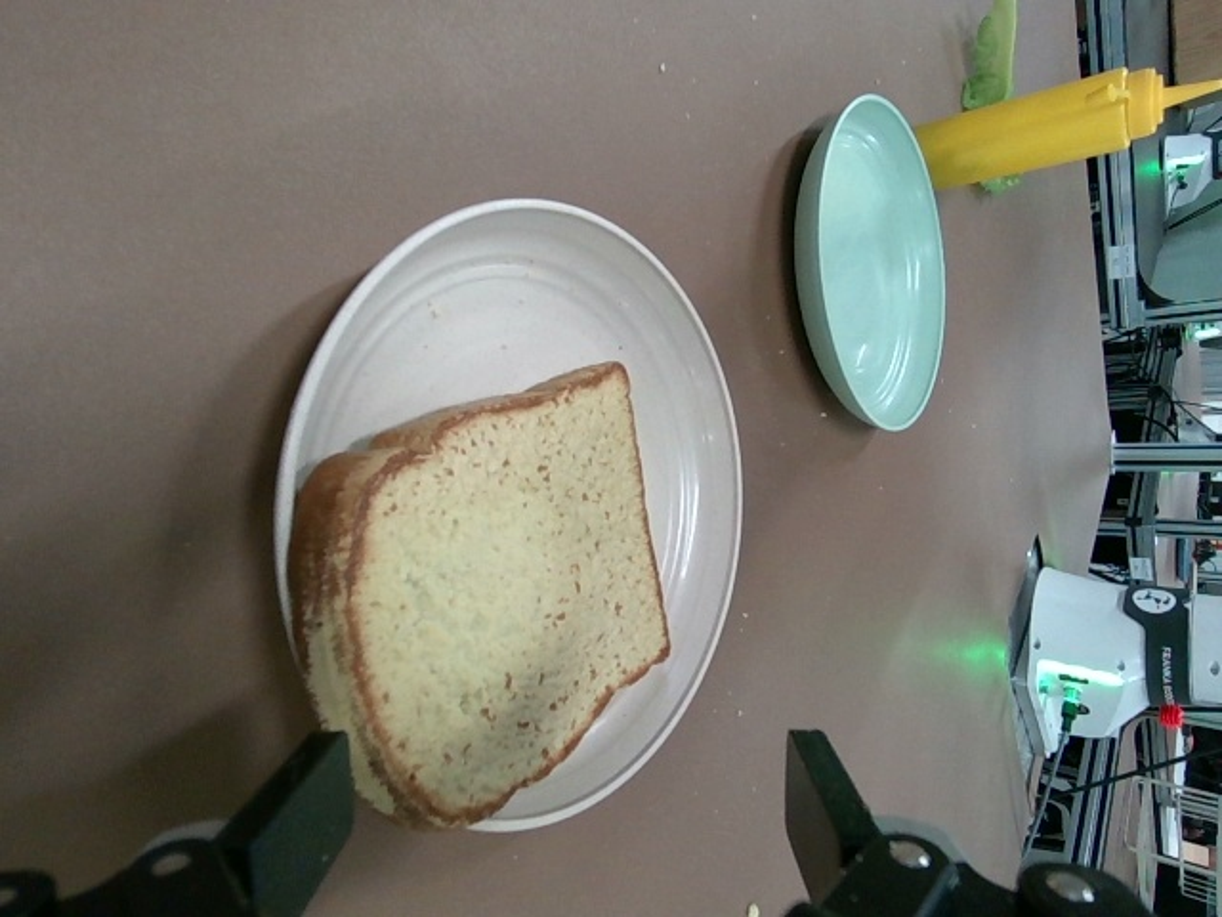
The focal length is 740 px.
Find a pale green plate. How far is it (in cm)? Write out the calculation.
Pixel: (867, 234)
Opposite edges: (869, 96), (869, 423)
Apparent size = 423 - 96 = 327 px
Real size ~ 19.3 cm
Distance = focal length * real size / apparent size = 740 * 19.3 / 327 = 43.7 cm
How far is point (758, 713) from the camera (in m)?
0.39
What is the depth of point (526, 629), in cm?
21.1
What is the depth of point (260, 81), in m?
0.20
